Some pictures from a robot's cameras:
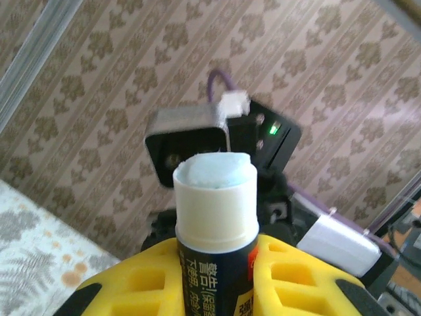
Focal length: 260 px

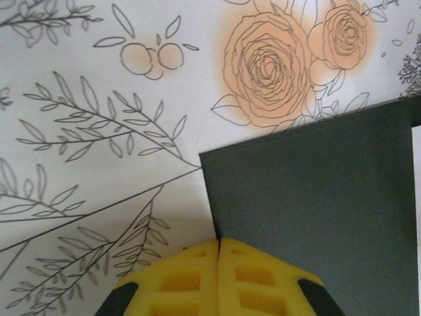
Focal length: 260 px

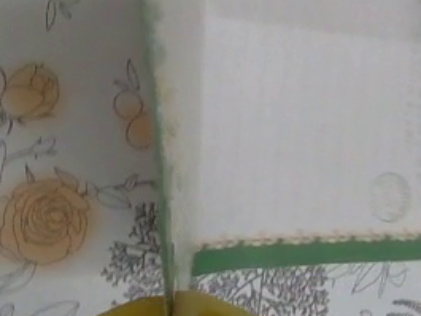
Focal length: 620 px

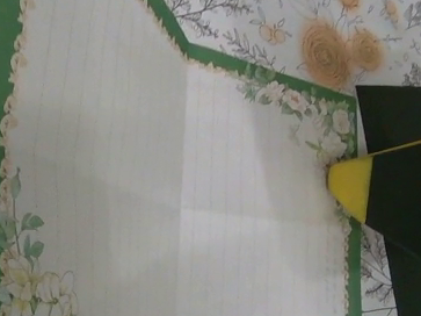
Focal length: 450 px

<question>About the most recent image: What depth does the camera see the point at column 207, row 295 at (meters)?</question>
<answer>Around 0.210 m.</answer>
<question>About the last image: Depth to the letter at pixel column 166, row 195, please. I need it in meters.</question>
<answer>Around 0.203 m.</answer>
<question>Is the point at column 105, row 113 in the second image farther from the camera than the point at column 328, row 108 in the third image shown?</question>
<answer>No.</answer>
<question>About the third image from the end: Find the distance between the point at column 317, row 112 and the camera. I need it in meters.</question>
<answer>Around 0.107 m.</answer>
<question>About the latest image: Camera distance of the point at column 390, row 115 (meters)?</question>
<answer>Around 0.312 m.</answer>
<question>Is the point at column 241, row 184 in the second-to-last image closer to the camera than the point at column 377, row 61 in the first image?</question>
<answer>Yes.</answer>
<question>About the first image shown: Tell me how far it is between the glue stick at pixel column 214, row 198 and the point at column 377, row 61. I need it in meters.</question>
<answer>Around 0.791 m.</answer>
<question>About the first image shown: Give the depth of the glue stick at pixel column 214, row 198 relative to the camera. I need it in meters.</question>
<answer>Around 0.064 m.</answer>
